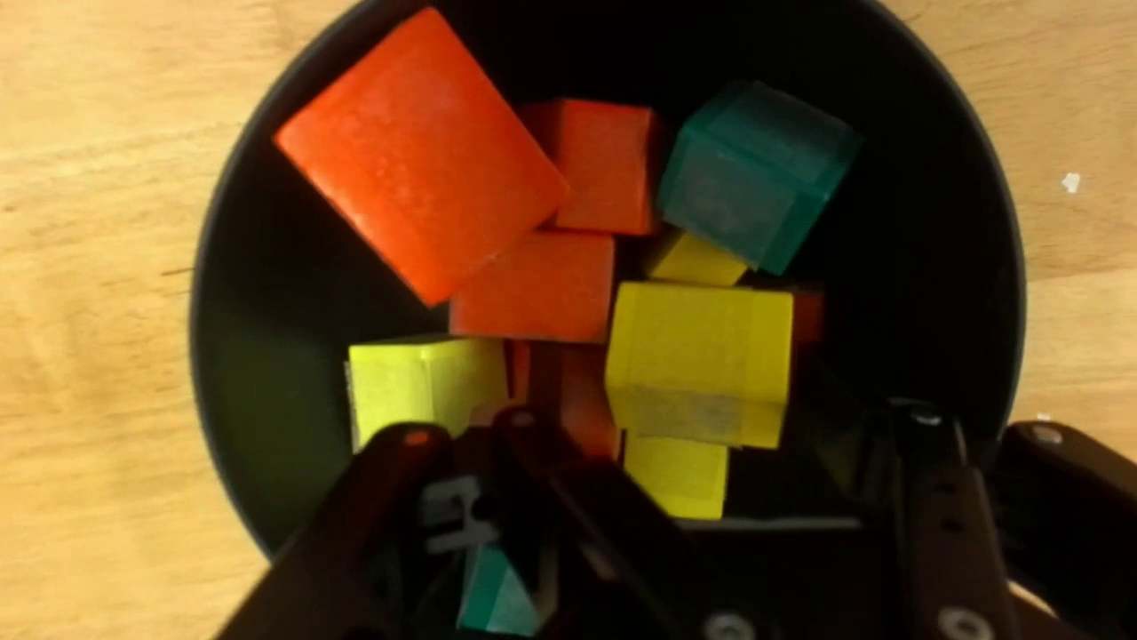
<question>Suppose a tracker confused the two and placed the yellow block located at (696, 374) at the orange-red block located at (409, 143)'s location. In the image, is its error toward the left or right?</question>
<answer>Left.</answer>
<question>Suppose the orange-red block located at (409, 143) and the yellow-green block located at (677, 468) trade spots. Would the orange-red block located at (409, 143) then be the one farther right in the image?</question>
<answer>Yes.</answer>
